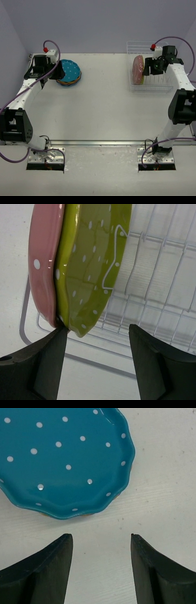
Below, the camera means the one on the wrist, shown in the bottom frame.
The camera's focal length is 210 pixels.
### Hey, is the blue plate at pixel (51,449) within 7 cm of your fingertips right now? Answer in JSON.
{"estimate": false}

